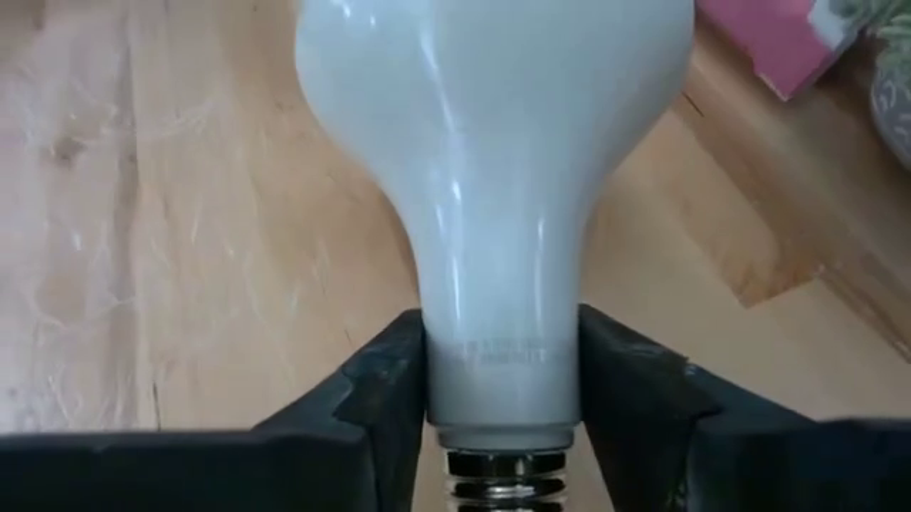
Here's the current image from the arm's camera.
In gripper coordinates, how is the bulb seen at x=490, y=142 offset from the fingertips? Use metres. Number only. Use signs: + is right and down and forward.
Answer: -0.004, -0.045, -0.008
